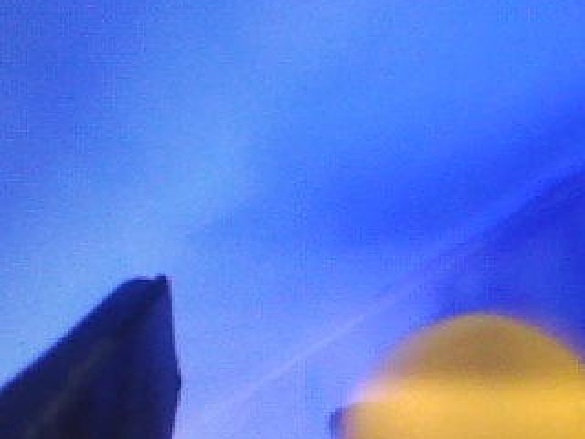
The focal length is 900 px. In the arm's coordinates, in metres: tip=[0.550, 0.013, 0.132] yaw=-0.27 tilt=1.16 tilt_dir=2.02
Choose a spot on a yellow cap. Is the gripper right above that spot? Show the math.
Yellow cap: at (489, 425)
Going straight down, the gripper lands at: (557, 349)
Offset right in the image: about -0.006 m
Offset up in the image: about -0.010 m
Image right, in the arm's axes = (cos(yaw), sin(yaw)) = (cos(-0.27), sin(-0.27)) = (0.964, -0.267)
Image up, in the arm's axes = (-sin(yaw), cos(yaw)) = (0.267, 0.964)
Move = offset right * image right + offset up * image up = -0.006 * (0.964, -0.267) + (-0.010) * (0.267, 0.964) = (-0.008, -0.008) m
New position = tip + move = (0.550, 0.013) + (-0.008, -0.008) = (0.542, 0.005) m
Distance to move = sqrt((-0.008)^2 + (-0.008)^2) = 0.011 m
Lined up (within 0.02 m)? 0.011 < 0.02, so yes
